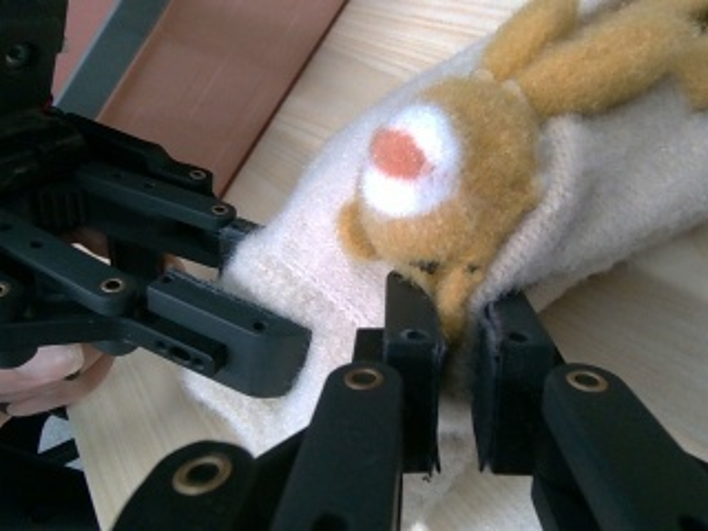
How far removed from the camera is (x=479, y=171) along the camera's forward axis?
8.1 centimetres

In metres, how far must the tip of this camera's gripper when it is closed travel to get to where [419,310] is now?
0.029

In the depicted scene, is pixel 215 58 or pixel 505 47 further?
pixel 215 58

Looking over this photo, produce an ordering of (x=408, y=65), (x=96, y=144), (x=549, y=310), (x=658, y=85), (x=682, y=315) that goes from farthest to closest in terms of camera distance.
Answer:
1. (x=408, y=65)
2. (x=96, y=144)
3. (x=549, y=310)
4. (x=682, y=315)
5. (x=658, y=85)

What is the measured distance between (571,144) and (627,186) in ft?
0.047

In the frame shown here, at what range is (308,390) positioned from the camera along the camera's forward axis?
12.7 centimetres

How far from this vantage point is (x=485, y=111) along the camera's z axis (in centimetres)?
8.2

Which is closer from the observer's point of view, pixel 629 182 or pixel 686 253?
pixel 629 182

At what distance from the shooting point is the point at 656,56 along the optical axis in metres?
0.080

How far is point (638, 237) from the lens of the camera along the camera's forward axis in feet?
0.286

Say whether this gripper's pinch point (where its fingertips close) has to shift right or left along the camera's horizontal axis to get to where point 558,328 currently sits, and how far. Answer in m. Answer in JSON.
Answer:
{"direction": "right", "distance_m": 0.041}

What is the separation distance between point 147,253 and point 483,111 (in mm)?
130

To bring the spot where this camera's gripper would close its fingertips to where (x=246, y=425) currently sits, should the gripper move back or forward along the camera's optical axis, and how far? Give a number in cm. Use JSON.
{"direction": "forward", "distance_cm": 2.9}

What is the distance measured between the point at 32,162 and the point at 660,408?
186 millimetres

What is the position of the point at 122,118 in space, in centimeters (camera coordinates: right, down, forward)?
(-10.2, -6.5, 22.3)

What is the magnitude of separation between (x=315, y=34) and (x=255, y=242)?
0.573 feet

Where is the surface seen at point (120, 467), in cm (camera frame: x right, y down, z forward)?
(-11.8, 10.4, 25.6)

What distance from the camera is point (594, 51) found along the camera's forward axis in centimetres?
8.4

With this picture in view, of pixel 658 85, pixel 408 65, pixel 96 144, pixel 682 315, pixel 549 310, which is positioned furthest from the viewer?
pixel 408 65

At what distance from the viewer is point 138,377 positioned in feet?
0.900

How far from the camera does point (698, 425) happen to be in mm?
108

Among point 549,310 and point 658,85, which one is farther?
point 549,310

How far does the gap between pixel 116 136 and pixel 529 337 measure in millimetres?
158

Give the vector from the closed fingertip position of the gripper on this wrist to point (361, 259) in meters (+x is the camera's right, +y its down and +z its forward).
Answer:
(-0.017, -0.008, 0.009)

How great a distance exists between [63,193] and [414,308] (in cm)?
12.6

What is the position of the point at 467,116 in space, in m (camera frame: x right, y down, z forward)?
(0.020, -0.026, 0.081)

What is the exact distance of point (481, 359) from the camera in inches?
3.30
